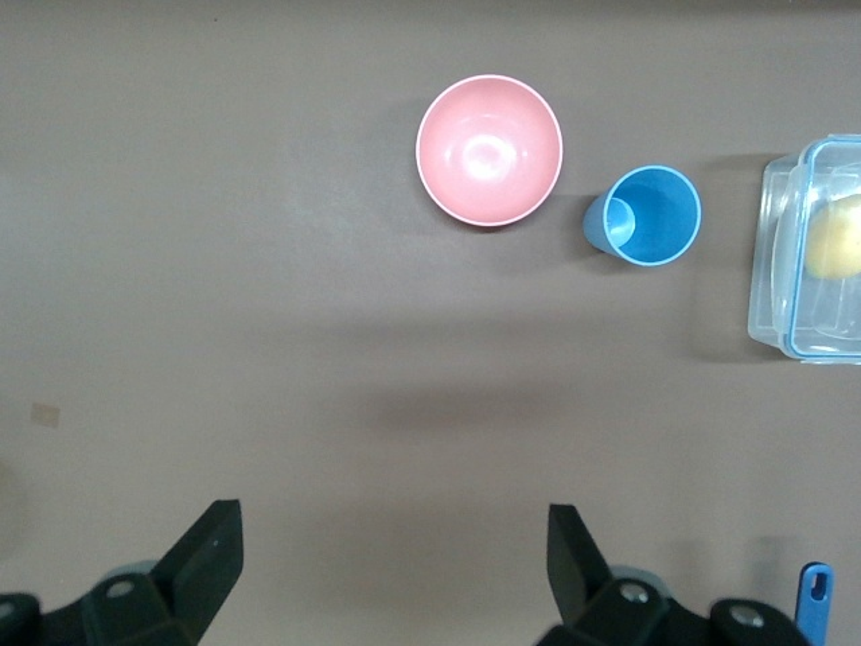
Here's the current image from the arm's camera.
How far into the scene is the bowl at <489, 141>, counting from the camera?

0.513 meters

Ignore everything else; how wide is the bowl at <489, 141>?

0.133 meters

